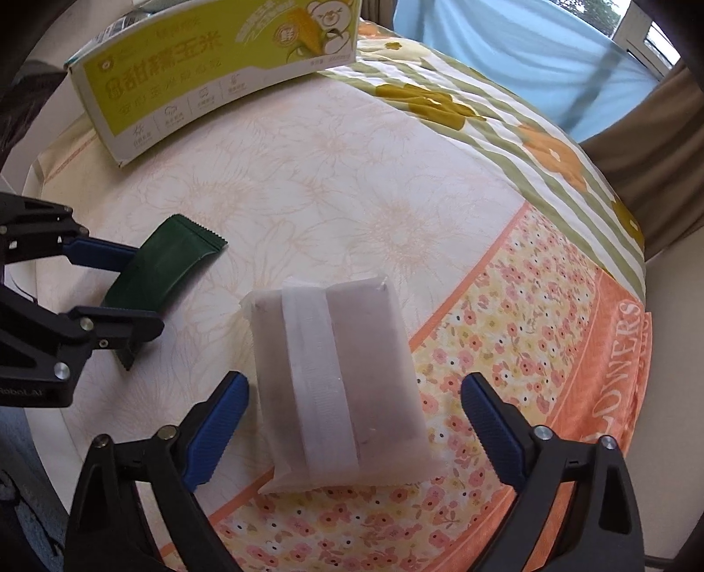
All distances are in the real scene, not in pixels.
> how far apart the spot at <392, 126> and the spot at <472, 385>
Approximately 220 mm.
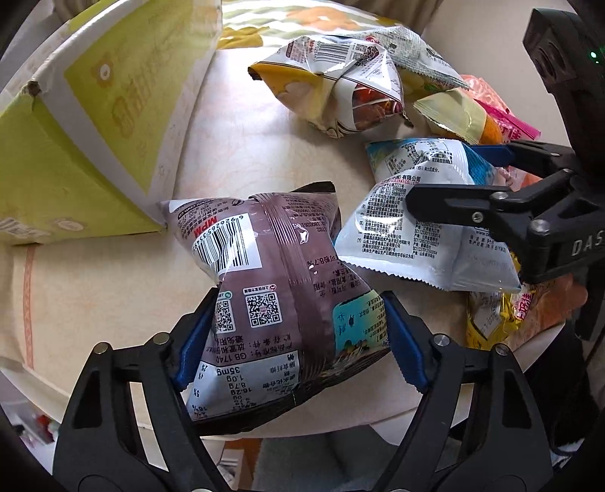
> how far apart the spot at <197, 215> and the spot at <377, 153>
Approximately 124 mm.
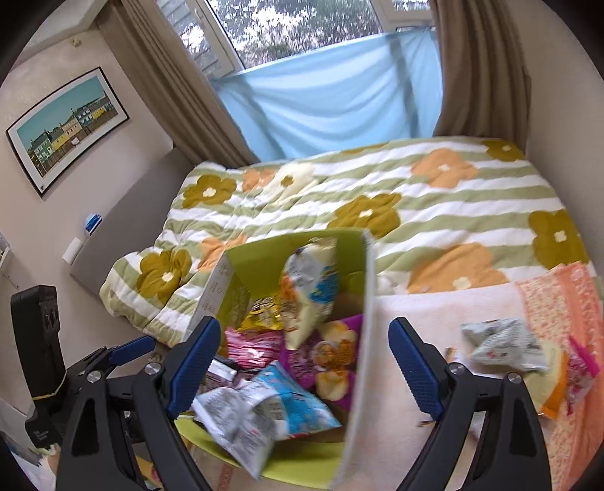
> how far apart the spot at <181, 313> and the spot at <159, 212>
Approximately 673 mm.
